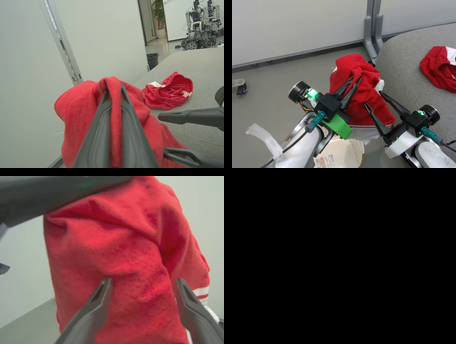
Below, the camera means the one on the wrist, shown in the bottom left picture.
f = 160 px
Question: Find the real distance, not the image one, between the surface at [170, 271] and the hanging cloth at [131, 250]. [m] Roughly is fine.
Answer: 0.04 meters

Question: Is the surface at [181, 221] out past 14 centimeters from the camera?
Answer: No

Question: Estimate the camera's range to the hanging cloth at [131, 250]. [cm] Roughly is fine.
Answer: 11 centimeters

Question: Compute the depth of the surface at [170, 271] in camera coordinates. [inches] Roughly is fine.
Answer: 5 inches

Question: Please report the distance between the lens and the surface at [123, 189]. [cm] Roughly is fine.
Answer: 11 centimeters

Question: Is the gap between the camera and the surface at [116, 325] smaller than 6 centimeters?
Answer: No

